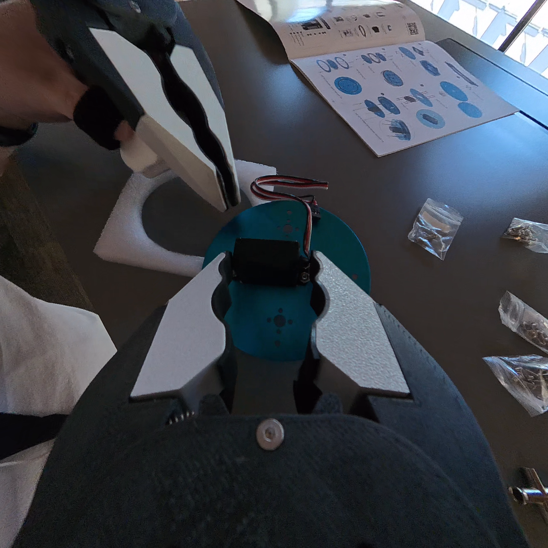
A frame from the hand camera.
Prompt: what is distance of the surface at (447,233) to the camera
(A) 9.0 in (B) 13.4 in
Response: A

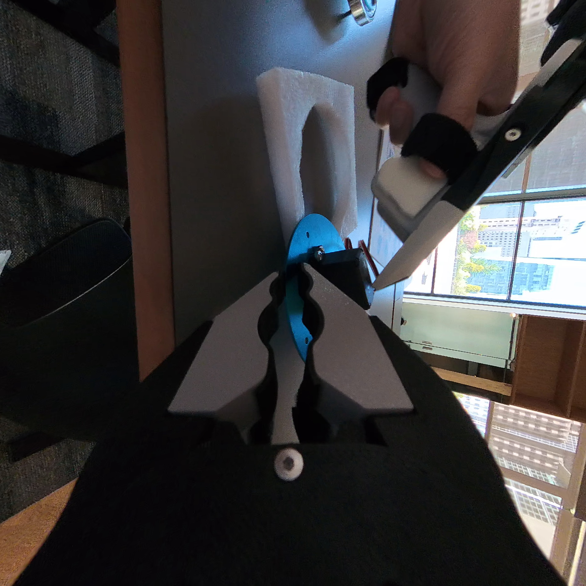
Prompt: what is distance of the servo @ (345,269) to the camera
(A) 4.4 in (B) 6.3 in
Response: B

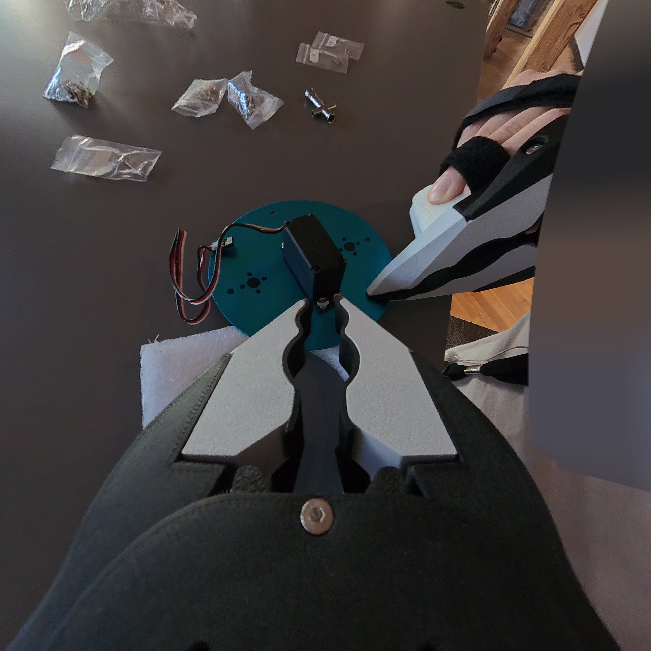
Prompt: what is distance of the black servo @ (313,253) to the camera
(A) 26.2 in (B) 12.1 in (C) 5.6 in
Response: C

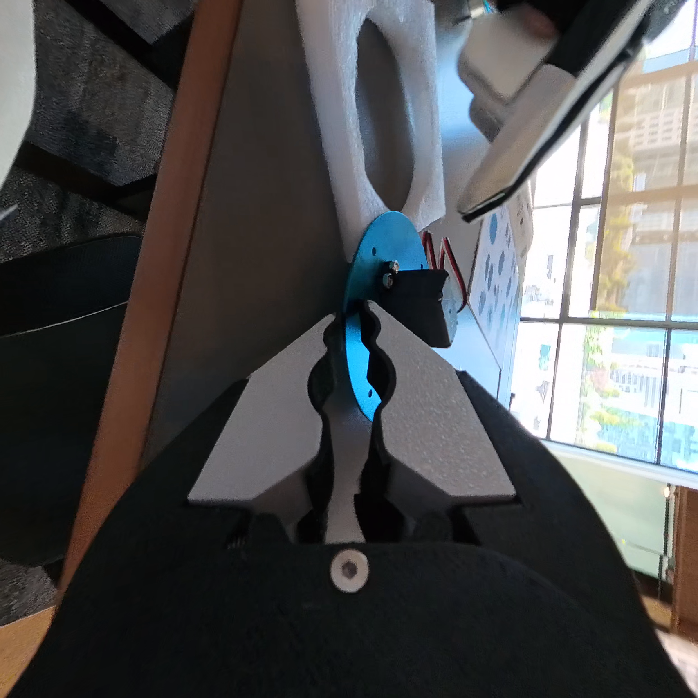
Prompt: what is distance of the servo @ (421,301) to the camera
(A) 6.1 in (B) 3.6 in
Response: A

